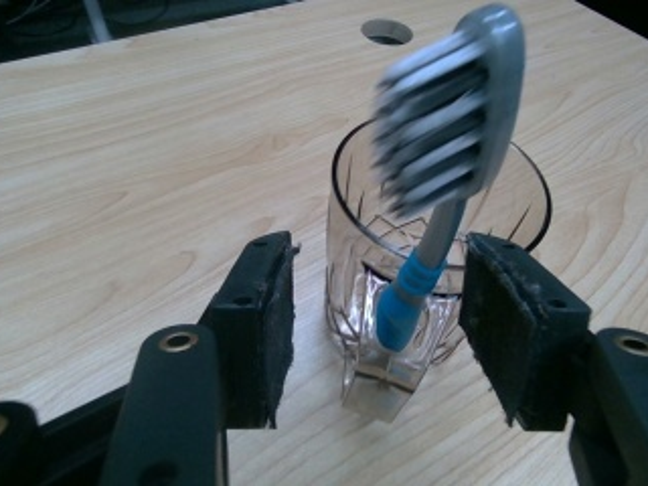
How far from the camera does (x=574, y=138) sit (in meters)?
0.337

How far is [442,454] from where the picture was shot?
7.59 inches

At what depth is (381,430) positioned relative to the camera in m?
0.198

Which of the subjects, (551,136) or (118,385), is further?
(551,136)

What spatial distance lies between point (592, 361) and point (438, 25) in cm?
44.1

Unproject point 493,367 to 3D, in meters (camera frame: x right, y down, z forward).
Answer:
(0.034, 0.025, 0.088)

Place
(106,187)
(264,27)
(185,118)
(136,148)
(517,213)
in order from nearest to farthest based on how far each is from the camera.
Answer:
1. (517,213)
2. (106,187)
3. (136,148)
4. (185,118)
5. (264,27)

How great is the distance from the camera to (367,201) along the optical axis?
193 mm

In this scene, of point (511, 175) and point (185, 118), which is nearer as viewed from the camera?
point (511, 175)

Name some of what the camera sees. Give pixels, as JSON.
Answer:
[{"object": "toothbrush", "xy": [444, 112]}, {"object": "glass", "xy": [503, 191]}]

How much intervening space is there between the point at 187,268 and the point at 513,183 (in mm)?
170

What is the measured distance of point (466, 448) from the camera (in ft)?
0.640

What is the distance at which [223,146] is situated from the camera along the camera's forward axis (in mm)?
303

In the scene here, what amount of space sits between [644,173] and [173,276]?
0.338 meters

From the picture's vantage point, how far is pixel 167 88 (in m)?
0.338

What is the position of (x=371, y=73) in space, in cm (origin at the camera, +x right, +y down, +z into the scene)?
(4.1, -14.3, 37.1)

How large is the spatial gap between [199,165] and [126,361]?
136mm

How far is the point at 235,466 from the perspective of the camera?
0.185 meters
